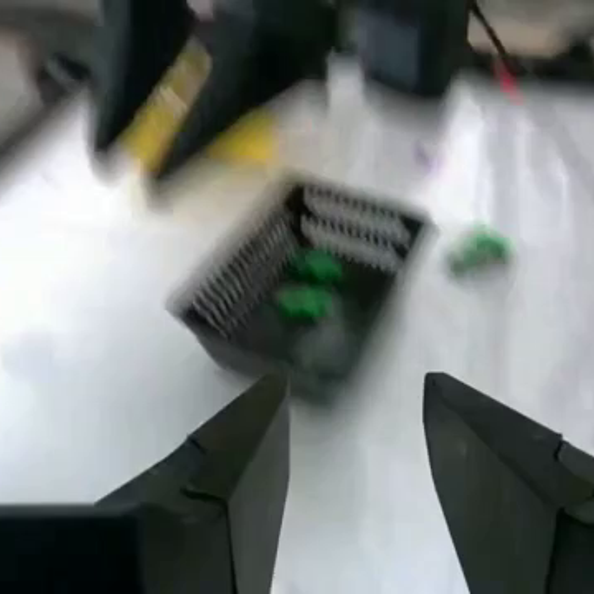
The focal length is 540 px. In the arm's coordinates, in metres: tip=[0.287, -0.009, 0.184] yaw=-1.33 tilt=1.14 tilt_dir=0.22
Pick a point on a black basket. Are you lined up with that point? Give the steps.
Black basket: at (344, 223)
Where the gripper would land if lowered vertically: below the picture
Error right in the picture ≈ 0.020 m
Error up in the picture ≈ 0.256 m
Picture right, in the arm's axes = (cos(yaw), sin(yaw)) = (cos(-1.33), sin(-1.33)) = (0.238, -0.971)
Picture up, in the arm's axes = (-sin(yaw), cos(yaw)) = (0.971, 0.238)
Move = error right × picture right + error up × picture up = 0.020 × (0.238, -0.971) + 0.256 × (0.971, 0.238) = (0.253, 0.042) m
New position = tip + move = (0.287, -0.009) + (0.253, 0.042) = (0.540, 0.033) m
Distance to move = √(0.253² + 0.042²) = 0.256 m
Lined up (within 0.02 m)? 0.256 ≥ 0.02, so no
